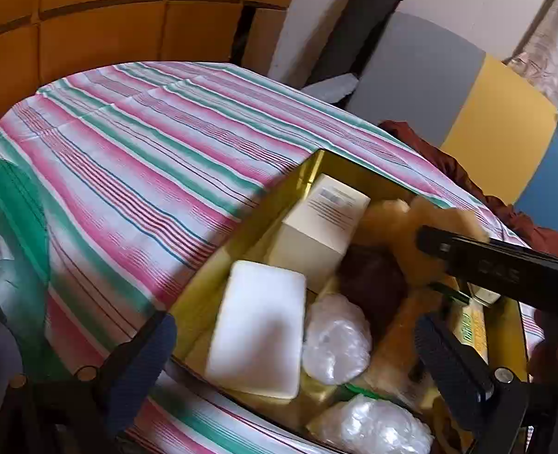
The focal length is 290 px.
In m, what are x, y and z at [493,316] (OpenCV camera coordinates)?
(0.238, 0.100, 0.240)

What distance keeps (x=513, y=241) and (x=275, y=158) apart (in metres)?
0.483

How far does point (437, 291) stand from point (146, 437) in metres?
0.237

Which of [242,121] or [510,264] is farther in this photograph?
[242,121]

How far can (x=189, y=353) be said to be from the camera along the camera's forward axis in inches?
6.89

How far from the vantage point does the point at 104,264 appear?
7.94 inches

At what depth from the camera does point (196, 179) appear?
11.94 inches

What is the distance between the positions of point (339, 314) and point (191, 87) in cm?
48.5

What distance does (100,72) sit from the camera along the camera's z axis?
460 millimetres

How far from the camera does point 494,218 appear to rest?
435mm

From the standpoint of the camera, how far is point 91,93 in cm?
39.6

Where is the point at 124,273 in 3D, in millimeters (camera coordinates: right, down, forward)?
(-124, 36, 203)

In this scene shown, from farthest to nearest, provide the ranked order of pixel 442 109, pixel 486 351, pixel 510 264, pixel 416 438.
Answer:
pixel 442 109 > pixel 486 351 > pixel 416 438 > pixel 510 264

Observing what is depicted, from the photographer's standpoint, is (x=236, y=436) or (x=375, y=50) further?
(x=375, y=50)

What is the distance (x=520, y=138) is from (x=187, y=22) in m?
1.198

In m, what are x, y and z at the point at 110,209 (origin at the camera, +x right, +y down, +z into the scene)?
(-0.163, -0.017, 0.242)

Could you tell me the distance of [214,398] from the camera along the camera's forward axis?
0.155 metres

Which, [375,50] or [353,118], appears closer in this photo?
[353,118]

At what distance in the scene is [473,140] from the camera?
811 millimetres

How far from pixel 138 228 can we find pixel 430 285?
25.5cm

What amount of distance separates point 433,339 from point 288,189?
0.213 meters

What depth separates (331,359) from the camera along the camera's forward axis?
0.164 meters

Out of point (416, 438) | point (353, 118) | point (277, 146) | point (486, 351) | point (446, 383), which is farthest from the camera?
point (353, 118)
